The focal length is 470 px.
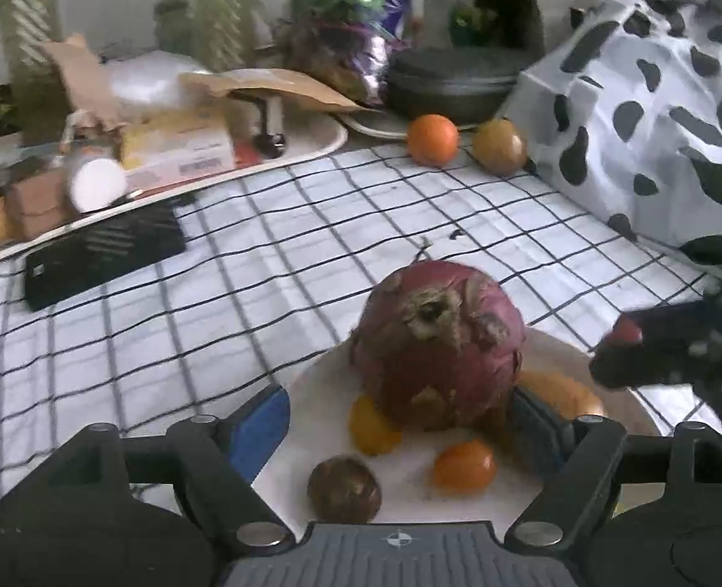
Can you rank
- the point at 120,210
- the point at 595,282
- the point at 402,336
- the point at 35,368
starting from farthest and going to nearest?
the point at 120,210
the point at 595,282
the point at 35,368
the point at 402,336

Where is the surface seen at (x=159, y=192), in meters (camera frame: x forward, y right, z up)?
(0.390, -0.183, 0.090)

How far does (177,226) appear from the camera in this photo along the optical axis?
36.6cm

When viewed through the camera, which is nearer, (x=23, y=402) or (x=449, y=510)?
(x=449, y=510)

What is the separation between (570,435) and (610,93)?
17.50 inches

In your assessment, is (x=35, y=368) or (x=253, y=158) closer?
(x=35, y=368)

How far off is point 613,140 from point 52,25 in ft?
2.05

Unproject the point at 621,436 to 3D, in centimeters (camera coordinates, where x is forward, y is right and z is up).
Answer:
(8.7, 5.6, -3.2)

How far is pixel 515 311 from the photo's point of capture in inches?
7.62

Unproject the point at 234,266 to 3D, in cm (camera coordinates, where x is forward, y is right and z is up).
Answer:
(33.9, -9.3, 1.9)

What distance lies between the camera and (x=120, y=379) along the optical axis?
26.1cm

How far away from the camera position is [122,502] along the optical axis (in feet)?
0.21

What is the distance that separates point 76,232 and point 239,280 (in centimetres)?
16.6

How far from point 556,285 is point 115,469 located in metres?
0.32

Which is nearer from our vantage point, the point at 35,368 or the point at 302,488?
the point at 302,488

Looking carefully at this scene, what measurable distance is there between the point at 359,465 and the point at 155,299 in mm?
198

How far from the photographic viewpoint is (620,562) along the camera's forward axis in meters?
0.05

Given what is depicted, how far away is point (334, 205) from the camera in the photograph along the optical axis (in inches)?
15.66

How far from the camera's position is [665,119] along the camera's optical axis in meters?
0.39

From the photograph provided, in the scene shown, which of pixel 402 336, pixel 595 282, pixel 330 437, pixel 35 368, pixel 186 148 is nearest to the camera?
pixel 402 336

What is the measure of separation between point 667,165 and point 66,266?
21.09 inches

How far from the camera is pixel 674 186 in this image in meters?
0.35

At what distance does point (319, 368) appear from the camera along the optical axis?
9.05 inches
